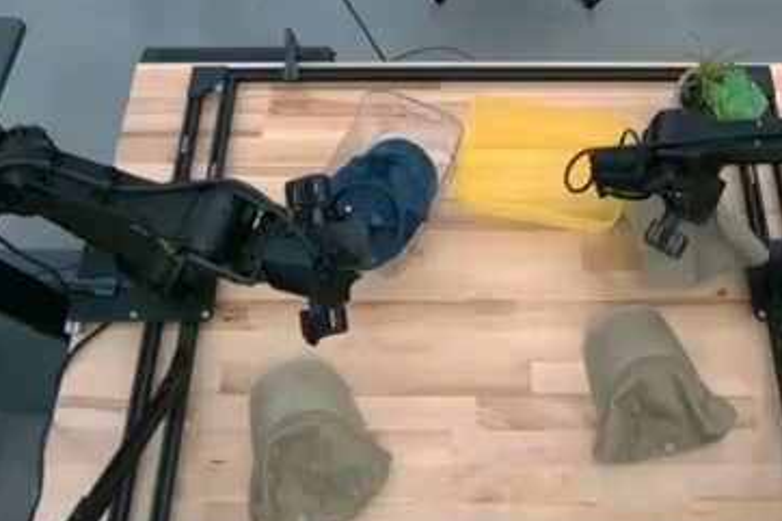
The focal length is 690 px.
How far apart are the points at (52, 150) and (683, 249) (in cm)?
73.0
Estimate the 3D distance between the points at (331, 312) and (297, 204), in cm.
12.9
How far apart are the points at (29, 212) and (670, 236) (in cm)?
75.0
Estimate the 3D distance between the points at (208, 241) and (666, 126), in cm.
49.1
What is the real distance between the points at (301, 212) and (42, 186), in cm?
26.0
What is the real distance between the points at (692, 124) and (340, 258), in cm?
40.6
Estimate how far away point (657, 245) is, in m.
0.917
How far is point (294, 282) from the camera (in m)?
0.637
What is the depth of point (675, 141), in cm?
75.8
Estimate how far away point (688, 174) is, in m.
0.776
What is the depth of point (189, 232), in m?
0.605
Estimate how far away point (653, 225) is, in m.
0.926
